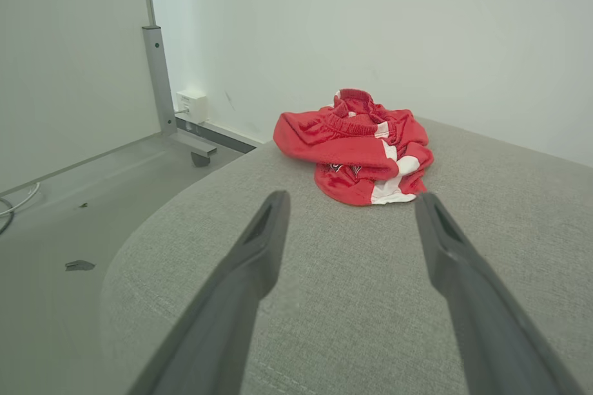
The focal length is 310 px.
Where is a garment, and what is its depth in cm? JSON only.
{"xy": [357, 146], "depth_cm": 35.2}
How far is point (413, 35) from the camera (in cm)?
66.7
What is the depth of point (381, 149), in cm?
35.3
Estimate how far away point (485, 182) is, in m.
0.353
